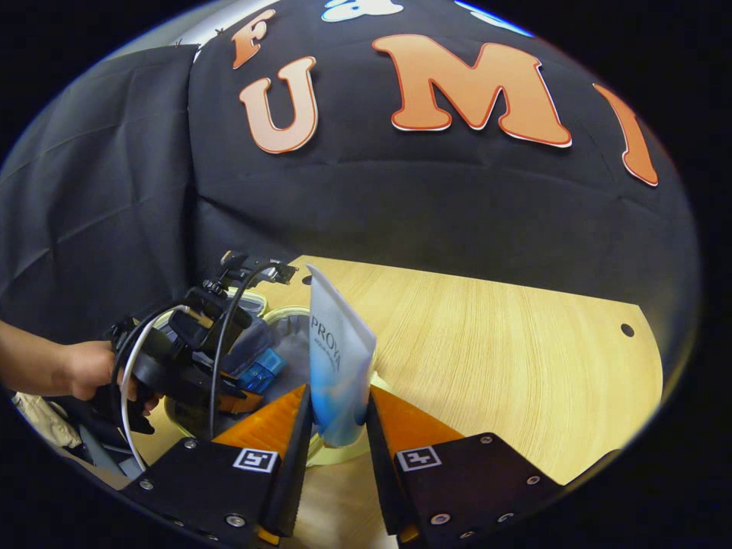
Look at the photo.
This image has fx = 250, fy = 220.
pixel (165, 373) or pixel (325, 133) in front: pixel (165, 373)
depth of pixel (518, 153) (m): 0.34
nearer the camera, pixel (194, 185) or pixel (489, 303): pixel (489, 303)
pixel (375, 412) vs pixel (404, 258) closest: pixel (375, 412)
